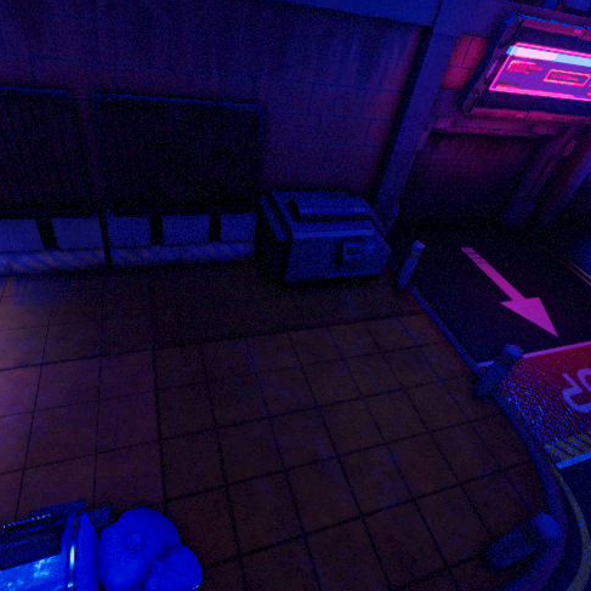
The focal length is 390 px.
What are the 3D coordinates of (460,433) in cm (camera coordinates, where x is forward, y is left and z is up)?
(552, -229, -191)

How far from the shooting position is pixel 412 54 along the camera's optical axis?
641cm

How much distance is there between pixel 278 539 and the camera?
165 inches

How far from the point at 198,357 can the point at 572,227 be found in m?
11.8

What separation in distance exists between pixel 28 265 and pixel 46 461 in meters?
3.33

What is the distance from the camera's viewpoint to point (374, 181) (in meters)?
7.97

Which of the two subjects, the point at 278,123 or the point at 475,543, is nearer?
the point at 475,543

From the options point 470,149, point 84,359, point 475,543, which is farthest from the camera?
point 470,149

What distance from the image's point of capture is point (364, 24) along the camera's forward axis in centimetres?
586

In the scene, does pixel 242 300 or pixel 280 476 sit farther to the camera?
pixel 242 300

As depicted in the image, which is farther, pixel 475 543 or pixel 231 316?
pixel 231 316

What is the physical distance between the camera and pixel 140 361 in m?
5.47

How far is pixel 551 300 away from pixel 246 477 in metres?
7.69

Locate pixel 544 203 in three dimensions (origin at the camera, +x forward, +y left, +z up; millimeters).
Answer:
(10132, -6506, 2435)

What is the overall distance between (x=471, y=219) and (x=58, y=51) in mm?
9880

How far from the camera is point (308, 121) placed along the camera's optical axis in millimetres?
6659

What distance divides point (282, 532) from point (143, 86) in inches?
238

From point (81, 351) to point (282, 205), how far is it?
3856 mm

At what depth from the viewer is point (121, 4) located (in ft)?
15.7

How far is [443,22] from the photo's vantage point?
5.89 metres

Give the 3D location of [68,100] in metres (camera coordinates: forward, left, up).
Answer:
(4.91, 2.95, 2.54)

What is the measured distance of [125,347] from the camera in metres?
5.59

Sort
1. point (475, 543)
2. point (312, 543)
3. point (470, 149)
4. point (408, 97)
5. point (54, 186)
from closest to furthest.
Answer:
point (312, 543)
point (475, 543)
point (54, 186)
point (408, 97)
point (470, 149)
